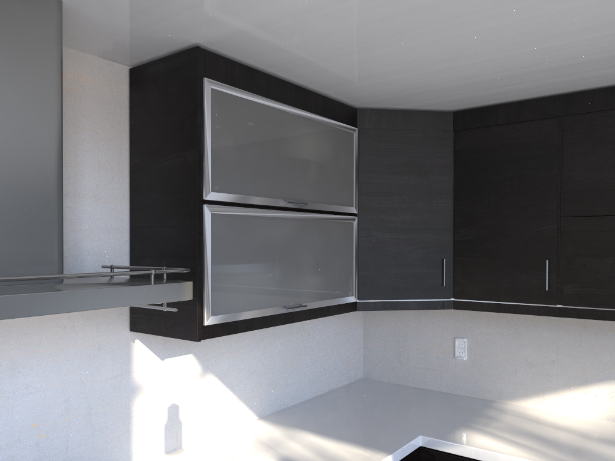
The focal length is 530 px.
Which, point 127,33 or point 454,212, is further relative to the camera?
point 454,212

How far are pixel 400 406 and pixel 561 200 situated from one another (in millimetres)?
1188

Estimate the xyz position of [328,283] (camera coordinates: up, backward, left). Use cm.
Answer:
(-18, -219, -9)

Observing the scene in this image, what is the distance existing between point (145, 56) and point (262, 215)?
0.65m

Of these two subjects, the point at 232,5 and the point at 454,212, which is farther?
the point at 454,212

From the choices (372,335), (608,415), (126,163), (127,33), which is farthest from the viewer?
(372,335)

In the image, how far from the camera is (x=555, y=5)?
4.55ft

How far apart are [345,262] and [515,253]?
0.73 metres

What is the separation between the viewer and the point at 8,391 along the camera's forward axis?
1523 millimetres

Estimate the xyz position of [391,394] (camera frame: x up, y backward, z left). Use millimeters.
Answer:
(-806, -2752, -433)

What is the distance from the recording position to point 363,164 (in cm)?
238

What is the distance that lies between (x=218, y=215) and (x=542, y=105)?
1.44 m

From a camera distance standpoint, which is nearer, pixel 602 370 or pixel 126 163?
pixel 126 163

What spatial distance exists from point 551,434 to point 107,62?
7.23 feet

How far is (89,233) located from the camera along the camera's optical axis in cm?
173

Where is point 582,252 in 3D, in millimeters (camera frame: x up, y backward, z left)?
(-54, -2117, -1092)

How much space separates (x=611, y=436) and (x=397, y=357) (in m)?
1.10

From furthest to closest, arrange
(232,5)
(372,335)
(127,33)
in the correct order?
(372,335) → (127,33) → (232,5)

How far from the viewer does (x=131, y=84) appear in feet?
6.04

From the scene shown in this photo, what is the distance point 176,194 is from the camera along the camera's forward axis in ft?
5.56

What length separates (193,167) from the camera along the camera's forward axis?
1.64 metres

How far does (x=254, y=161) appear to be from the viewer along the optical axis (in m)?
1.83

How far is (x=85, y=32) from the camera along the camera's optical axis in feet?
5.11
